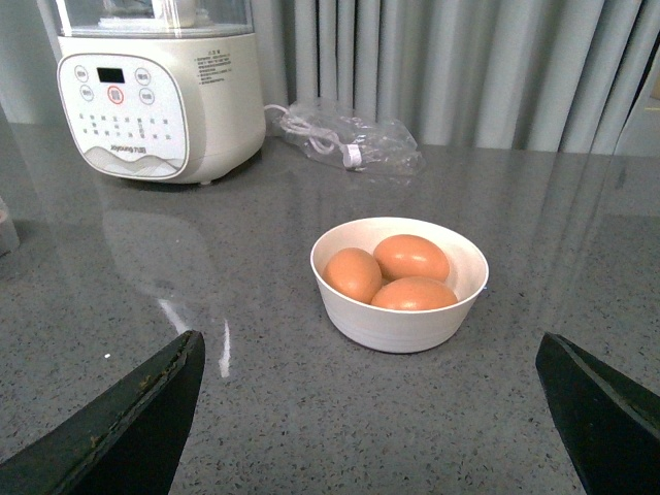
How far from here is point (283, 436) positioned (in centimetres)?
21.1

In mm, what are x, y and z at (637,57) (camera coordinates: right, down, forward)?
(417, -266, 553)

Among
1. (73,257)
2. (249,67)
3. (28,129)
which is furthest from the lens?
(28,129)

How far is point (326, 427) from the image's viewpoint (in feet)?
0.707

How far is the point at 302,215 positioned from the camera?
1.422 feet

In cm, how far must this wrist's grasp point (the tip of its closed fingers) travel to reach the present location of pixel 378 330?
14.5

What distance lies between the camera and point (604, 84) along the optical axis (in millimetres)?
578

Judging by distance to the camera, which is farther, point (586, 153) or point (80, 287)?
point (586, 153)

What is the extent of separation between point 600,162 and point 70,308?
66.8 centimetres

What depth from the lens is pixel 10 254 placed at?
1.195ft

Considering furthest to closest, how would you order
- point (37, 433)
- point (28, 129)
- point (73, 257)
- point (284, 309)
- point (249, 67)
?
1. point (28, 129)
2. point (249, 67)
3. point (73, 257)
4. point (284, 309)
5. point (37, 433)

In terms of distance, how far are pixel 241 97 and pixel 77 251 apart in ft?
0.802

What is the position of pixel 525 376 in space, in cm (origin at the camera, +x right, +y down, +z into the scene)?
(11.7, 7.5, 24.5)

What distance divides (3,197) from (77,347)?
12.56 inches

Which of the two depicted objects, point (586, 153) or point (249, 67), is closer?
point (249, 67)

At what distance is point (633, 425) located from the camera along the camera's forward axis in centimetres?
7.2

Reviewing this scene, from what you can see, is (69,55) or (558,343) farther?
(69,55)

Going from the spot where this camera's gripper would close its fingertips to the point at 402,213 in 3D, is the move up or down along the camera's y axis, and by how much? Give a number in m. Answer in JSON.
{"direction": "up", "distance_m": 0.064}

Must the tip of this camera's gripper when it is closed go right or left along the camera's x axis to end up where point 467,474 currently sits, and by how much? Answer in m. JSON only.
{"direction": "right", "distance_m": 0.057}

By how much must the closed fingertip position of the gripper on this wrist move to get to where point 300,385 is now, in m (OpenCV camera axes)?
(-0.025, 0.055, 0.139)

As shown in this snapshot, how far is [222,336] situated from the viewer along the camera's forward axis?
0.274m

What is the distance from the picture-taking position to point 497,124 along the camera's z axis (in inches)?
25.02

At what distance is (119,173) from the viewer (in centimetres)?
46.3

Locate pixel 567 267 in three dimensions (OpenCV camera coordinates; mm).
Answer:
(204, 13, 350)

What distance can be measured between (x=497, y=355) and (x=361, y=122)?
40.4 centimetres

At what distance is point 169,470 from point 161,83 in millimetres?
405

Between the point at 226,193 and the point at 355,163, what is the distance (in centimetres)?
17.1
